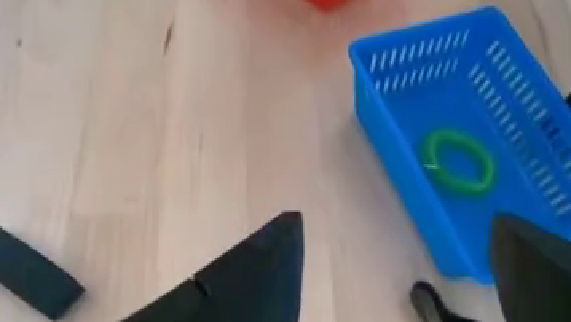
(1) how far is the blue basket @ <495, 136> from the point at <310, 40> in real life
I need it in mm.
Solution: Somewhere around 146 mm.
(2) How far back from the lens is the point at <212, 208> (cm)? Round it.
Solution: The point at <212, 208> sits about 31 cm away.
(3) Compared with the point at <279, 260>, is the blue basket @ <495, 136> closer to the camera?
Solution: no
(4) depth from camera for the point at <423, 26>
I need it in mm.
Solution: I'd say 307 mm.
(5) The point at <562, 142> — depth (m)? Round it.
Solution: Looks like 0.30 m.
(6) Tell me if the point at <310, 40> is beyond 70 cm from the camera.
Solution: no
